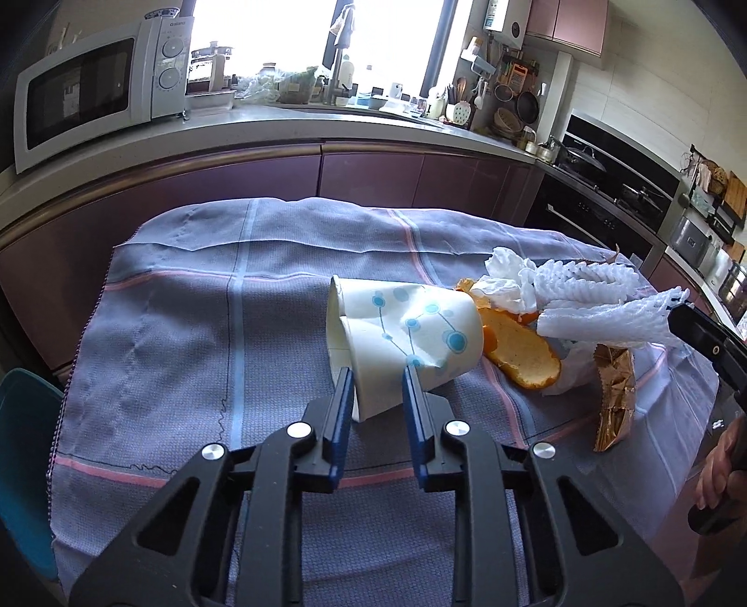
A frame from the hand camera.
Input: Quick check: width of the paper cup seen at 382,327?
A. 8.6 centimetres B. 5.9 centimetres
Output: A
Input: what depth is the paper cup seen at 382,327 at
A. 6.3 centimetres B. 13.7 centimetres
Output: B
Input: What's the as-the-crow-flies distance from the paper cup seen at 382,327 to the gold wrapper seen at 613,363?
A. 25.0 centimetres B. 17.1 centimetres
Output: B
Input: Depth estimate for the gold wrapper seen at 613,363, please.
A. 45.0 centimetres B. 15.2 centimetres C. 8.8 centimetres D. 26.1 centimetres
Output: B
